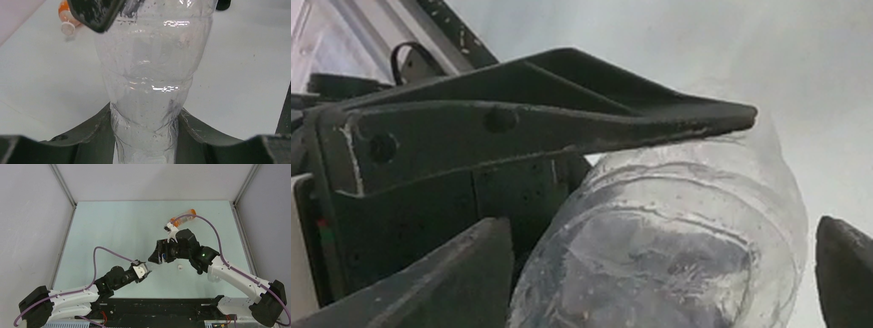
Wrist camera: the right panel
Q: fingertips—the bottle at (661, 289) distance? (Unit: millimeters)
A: Estimated at 19 mm.
